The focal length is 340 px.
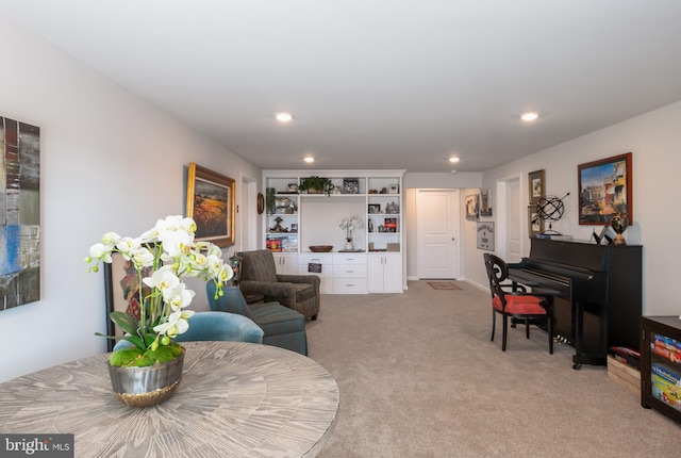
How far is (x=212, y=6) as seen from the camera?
144cm

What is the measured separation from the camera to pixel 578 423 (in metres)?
2.12

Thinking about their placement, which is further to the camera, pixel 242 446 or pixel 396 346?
pixel 396 346

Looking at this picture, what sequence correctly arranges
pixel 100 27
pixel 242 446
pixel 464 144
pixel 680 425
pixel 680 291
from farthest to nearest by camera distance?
1. pixel 464 144
2. pixel 680 291
3. pixel 680 425
4. pixel 100 27
5. pixel 242 446

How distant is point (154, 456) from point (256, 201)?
506 centimetres

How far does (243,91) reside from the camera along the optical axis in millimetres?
2369

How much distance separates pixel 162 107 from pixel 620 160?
4035 millimetres

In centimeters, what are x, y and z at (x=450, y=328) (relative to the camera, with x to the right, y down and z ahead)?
(133, 120, 407)

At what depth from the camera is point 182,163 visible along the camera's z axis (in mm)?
3104

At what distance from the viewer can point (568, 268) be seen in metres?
3.24

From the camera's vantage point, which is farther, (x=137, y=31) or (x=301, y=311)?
(x=301, y=311)

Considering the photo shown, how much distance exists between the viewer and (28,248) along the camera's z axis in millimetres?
1569

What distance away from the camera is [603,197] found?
10.9 ft

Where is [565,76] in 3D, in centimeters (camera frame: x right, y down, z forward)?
(143, -97, 214)

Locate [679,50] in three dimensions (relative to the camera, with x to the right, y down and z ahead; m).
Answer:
(1.84, -0.97, 1.83)

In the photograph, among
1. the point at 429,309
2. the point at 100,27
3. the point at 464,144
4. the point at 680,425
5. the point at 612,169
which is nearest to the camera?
the point at 100,27

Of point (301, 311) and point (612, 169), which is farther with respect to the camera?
point (301, 311)

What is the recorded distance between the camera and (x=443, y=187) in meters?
6.42

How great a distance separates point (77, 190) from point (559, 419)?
3232 mm

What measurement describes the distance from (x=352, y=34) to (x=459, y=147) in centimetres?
296

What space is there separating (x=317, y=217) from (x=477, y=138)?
3.36m

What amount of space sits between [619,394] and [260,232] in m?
4.95

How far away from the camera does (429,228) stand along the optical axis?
24.7 ft
